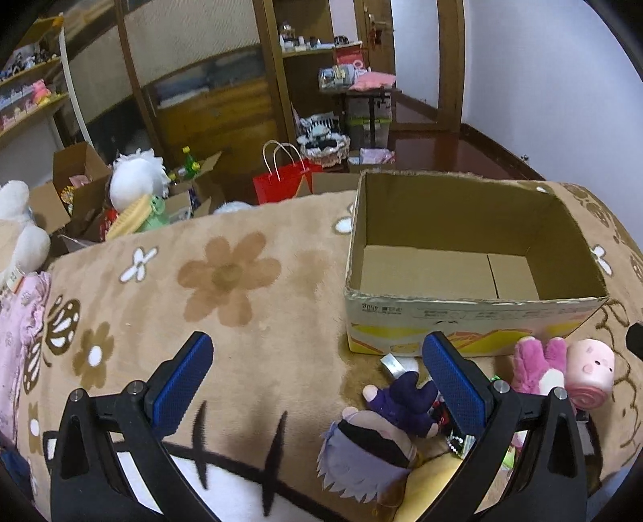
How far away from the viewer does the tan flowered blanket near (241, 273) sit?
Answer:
The camera is separated from the tan flowered blanket near (241, 273) by 31.4 cm.
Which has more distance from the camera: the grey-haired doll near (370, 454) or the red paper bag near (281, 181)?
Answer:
From the camera's viewpoint, the farther of the red paper bag near (281, 181) and the grey-haired doll near (370, 454) is the red paper bag.
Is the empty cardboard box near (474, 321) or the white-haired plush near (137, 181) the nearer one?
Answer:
Of the empty cardboard box near (474, 321) and the white-haired plush near (137, 181), the camera is closer to the empty cardboard box.
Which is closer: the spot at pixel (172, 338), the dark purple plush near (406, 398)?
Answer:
Of the dark purple plush near (406, 398) and the spot at pixel (172, 338), the one nearer the lens is the dark purple plush near (406, 398).
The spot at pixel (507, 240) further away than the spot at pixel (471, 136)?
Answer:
No.
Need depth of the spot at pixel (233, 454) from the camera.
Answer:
The distance from the camera to the spot at pixel (233, 454) comes out to 16.9 cm.
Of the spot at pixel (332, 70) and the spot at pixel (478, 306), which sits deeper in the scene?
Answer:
Between the spot at pixel (332, 70) and the spot at pixel (478, 306), the greater distance from the camera belongs to the spot at pixel (332, 70).
